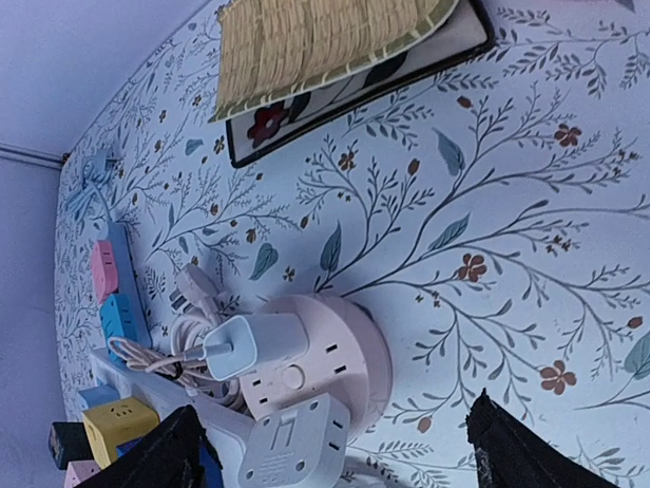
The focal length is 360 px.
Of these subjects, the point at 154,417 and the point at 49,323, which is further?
the point at 49,323

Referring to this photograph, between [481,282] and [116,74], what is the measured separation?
0.636 meters

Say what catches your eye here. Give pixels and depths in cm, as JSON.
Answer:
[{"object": "round pink socket", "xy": [345, 356], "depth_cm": 18.7}, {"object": "small white plug", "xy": [255, 345], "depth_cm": 16.8}, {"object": "larger white adapter", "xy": [295, 446], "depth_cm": 15.9}]

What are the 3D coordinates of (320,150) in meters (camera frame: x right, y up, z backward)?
(-0.003, 0.065, -0.247)

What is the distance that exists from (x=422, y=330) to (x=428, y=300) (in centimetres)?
1.7

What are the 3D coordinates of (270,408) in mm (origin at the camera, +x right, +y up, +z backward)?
(-35, -105, -213)

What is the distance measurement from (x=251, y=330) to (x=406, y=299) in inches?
3.50

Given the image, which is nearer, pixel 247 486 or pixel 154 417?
pixel 247 486

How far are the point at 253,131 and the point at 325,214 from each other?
9.3 cm

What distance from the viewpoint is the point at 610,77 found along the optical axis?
0.140 meters

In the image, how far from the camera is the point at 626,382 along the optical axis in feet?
0.414

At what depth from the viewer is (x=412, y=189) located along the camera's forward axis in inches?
8.09

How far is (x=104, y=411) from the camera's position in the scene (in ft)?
0.869

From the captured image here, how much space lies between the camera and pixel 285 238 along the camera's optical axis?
0.842ft

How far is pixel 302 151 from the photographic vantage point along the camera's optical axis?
0.841ft

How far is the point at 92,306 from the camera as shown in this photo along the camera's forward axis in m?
0.473

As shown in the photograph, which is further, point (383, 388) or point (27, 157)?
point (27, 157)

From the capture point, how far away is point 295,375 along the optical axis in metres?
0.202
